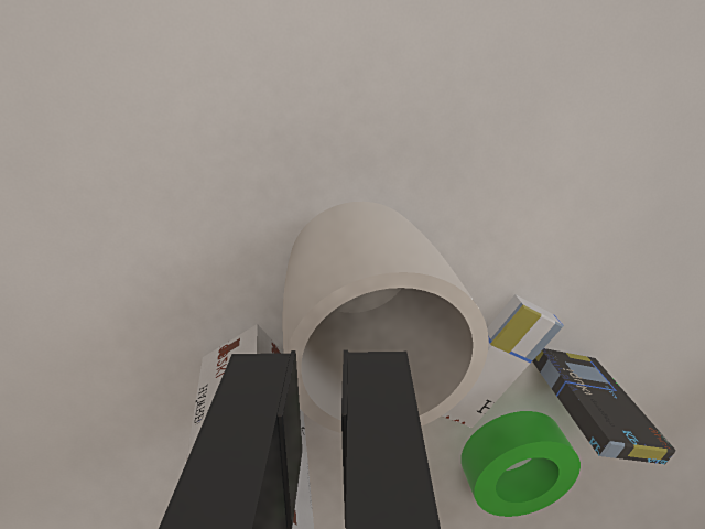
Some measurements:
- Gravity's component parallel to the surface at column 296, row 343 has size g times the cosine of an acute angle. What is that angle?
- Around 89 degrees
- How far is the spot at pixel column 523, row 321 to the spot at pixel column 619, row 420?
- Around 5.1 cm
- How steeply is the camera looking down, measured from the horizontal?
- Around 60 degrees
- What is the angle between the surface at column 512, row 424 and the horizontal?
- Around 90 degrees
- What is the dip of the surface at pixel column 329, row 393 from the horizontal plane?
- Around 89 degrees
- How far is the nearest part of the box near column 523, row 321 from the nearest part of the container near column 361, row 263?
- Around 4.0 cm
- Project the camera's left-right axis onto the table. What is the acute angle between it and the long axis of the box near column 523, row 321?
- Around 58 degrees
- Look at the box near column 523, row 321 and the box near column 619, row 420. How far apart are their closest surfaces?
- Around 0.6 cm
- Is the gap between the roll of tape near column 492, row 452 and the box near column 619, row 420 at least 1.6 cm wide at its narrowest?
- Yep
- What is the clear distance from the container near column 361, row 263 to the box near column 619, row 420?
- Around 6.8 cm
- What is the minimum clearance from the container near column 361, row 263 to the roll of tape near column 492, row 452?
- Around 8.7 cm
